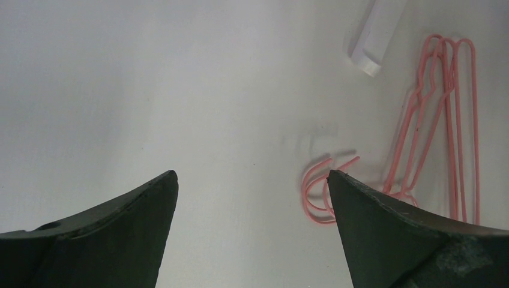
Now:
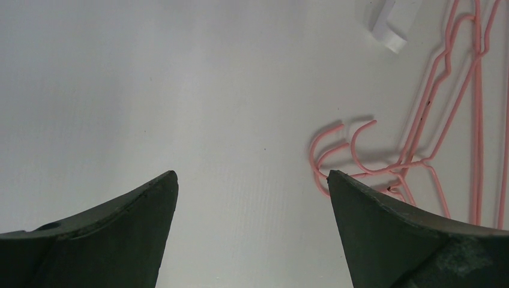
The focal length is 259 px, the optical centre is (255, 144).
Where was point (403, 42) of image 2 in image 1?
[378, 67]
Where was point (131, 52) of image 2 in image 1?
[132, 75]
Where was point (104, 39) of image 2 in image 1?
[107, 63]
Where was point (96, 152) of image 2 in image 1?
[96, 167]
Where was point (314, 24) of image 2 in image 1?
[299, 51]
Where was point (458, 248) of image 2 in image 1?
on the gripper
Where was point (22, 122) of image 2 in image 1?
[28, 139]
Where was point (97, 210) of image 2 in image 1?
on the gripper
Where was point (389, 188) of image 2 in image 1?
hidden
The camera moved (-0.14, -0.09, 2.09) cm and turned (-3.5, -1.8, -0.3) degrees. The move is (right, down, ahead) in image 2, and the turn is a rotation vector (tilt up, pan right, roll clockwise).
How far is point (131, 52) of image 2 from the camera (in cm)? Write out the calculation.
Same point in image 1: (132, 75)
Lens distortion: small
Corrected for the turn = (132, 75) rotated by (3.5, 1.8, 0.3) degrees = (140, 58)
Disparity in x = 140 − 131 = 9 px, too small to triangulate
Depth ≈ 22.8 cm
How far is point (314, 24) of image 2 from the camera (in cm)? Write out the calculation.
Same point in image 1: (299, 51)
Lens distortion: small
Corrected for the turn = (299, 51) rotated by (3.5, 1.8, 0.3) degrees = (309, 32)
Disparity in y = 32 − 24 = 8 px, too small to triangulate
Depth ≈ 26.3 cm
